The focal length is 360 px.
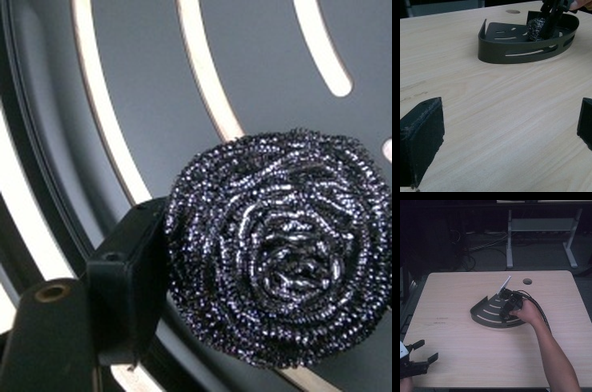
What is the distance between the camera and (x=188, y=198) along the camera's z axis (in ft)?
0.242

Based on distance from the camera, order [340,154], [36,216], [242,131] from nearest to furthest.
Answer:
[340,154]
[242,131]
[36,216]

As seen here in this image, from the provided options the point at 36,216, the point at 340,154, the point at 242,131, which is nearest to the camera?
the point at 340,154

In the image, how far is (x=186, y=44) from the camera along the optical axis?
5.10 inches

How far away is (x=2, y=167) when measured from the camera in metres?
0.149

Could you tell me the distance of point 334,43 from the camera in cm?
11.6

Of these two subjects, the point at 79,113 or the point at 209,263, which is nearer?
the point at 209,263

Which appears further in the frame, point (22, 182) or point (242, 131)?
point (22, 182)

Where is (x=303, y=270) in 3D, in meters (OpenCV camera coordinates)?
(0.020, 0.014, 0.065)

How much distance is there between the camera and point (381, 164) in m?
0.113

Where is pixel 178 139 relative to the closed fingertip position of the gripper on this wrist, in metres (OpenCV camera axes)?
(-0.028, -0.027, 0.021)

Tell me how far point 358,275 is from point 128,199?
92mm

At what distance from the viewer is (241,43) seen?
4.91 inches

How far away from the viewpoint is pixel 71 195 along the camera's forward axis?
0.141 meters

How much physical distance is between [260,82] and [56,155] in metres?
0.081

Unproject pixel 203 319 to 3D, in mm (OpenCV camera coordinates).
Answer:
(2, 25, 73)

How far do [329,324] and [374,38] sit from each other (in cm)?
9.7

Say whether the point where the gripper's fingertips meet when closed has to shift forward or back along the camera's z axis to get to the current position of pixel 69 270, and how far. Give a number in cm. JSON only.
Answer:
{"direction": "forward", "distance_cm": 2.9}

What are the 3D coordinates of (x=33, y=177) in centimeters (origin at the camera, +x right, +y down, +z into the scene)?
(-6.2, -0.7, 14.6)

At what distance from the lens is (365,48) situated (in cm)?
11.4

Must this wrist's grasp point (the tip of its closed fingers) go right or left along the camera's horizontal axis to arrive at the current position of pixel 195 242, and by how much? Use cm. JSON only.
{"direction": "left", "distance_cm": 2.2}

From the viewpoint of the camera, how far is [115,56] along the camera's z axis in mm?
137

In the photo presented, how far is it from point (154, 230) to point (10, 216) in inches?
3.70

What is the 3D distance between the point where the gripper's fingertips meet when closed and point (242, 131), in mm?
33

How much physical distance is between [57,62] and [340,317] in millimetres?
132

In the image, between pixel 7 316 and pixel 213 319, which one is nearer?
pixel 213 319

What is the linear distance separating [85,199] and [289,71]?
0.291ft
